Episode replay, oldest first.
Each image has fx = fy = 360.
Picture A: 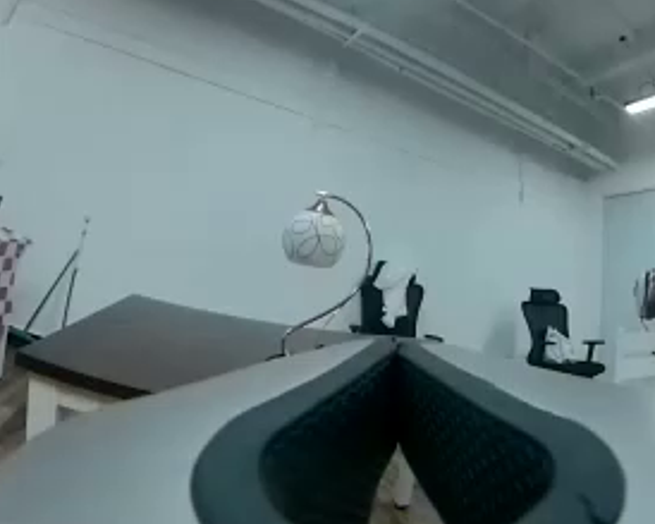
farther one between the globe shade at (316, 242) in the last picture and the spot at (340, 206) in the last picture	the spot at (340, 206) in the last picture
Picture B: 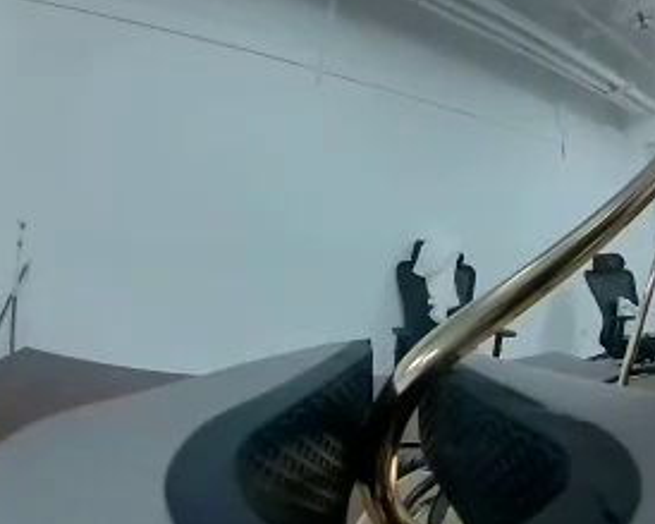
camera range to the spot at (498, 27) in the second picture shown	2.0 m
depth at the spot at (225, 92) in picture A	2.5 m
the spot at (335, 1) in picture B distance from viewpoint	2.0 m
